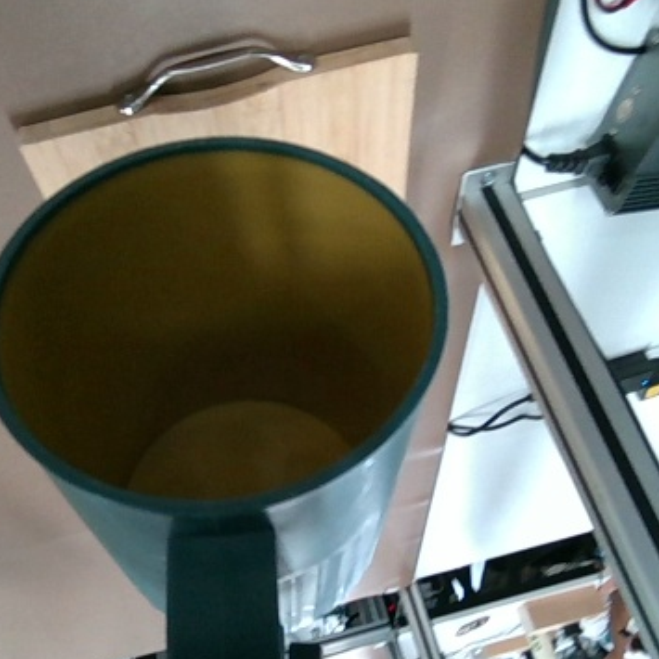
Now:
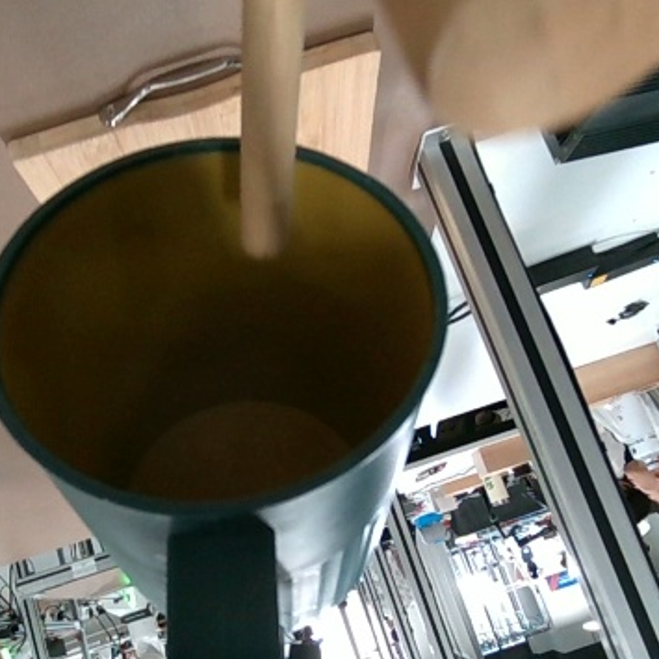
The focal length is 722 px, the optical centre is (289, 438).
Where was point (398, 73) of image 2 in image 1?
[437, 91]
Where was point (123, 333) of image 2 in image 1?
moved
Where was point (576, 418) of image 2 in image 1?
[645, 469]
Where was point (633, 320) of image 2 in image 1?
out of view
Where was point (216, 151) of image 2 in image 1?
moved
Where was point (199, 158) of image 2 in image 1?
moved
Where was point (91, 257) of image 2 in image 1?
moved
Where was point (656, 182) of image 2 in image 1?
out of view
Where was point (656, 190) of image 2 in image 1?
out of view
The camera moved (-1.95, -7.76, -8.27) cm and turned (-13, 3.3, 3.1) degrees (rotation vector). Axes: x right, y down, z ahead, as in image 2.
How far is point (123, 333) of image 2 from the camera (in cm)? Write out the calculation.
Same point in image 1: it moved, so can't triangulate
Depth ≈ 16.5 cm
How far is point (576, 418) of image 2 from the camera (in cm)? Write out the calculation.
Same point in image 1: (645, 469)
Lens distortion: small
Corrected for the turn = (645, 469) rotated by (13, -3.3, -3.1) degrees = (597, 287)
Disparity in y = 287 − 418 = -131 px
Pixels from centre = 287 − 438 = -151 px
Depth = (focal length × move down − pixels from centre × move ahead) / disparity = (722 × (-7.76) − (-151) × (-8.27)) / (-131) = (-5602.72 − 1248.77) / (-131) = -6851.49 / (-131) = 52.3 cm
